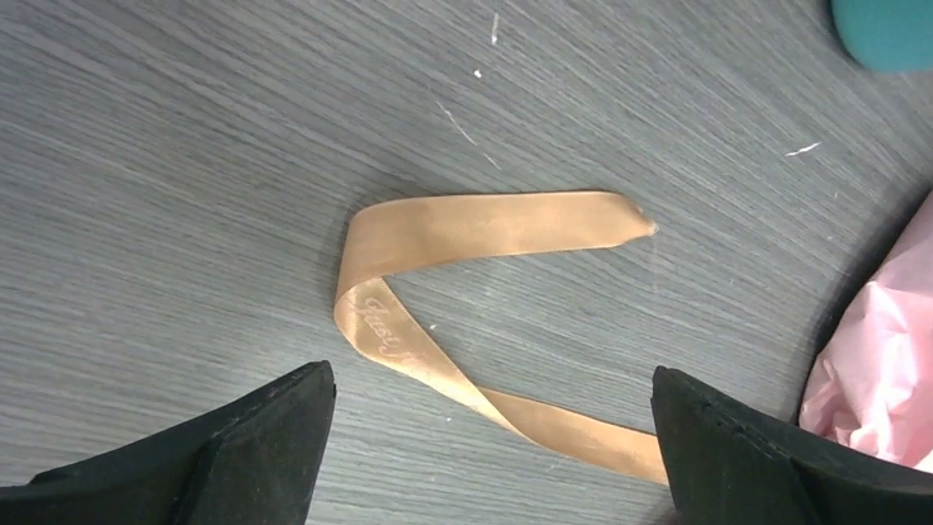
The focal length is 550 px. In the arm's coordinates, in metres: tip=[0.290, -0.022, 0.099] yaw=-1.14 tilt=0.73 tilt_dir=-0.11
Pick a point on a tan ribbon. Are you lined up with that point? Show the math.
Tan ribbon: pixel (408, 233)
Spot straight below the gripper: (405, 302)
Error right in the picture ≈ 0.002 m
Error up in the picture ≈ 0.028 m
Picture right, in the arm's axes = (cos(yaw), sin(yaw)) = (cos(-1.14), sin(-1.14)) = (0.418, -0.909)
Picture up, in the arm's axes = (-sin(yaw), cos(yaw)) = (0.909, 0.418)
Move = error right × picture right + error up × picture up = 0.002 × (0.418, -0.909) + 0.028 × (0.909, 0.418) = (0.026, 0.010) m
Goal = tip + move = (0.290, -0.022) + (0.026, 0.010) = (0.316, -0.012) m
Distance to move = √(0.026² + 0.010²) = 0.028 m
Lined up (within 0.02 m)? 0.028 ≥ 0.02, so no
